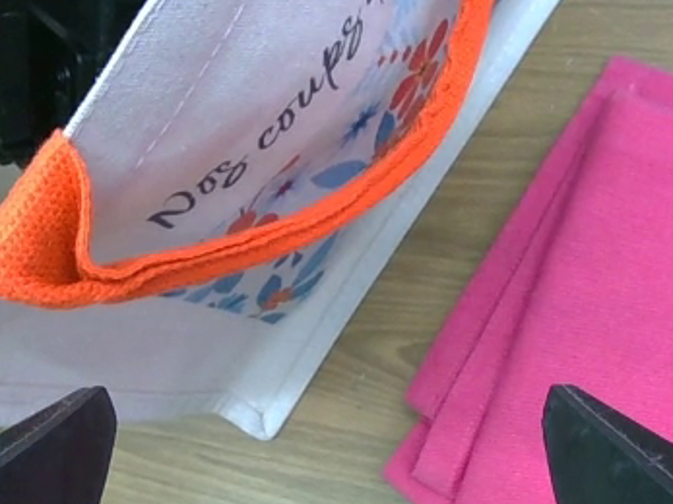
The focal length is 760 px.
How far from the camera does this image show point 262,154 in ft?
0.78

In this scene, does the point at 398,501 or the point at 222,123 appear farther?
the point at 398,501

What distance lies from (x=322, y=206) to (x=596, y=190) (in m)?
0.14

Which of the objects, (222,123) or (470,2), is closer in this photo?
(222,123)

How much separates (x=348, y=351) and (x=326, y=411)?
3.3 cm

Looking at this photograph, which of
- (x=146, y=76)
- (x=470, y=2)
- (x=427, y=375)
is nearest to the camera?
(x=146, y=76)

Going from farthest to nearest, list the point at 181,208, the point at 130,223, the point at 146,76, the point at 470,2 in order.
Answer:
1. the point at 470,2
2. the point at 181,208
3. the point at 130,223
4. the point at 146,76

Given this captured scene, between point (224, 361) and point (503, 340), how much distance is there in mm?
130

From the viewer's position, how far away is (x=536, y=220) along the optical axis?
1.173ft

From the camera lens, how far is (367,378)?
0.39 metres

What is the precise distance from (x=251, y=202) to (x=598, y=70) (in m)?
0.22

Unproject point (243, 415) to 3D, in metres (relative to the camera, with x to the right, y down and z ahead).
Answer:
(-0.049, 0.086, 0.395)

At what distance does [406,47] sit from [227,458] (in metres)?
0.24

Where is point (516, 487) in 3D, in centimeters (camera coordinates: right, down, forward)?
(7.6, 9.9, 31.3)

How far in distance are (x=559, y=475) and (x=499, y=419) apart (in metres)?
0.19

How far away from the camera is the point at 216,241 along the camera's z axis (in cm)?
21.0

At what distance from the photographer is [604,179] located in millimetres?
329

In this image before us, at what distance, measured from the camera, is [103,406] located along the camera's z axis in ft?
0.48

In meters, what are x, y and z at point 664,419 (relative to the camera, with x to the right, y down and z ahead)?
(0.134, 0.068, 0.302)

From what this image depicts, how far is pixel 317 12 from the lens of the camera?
0.696 feet

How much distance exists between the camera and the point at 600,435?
0.372 ft

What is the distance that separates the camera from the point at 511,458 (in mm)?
315
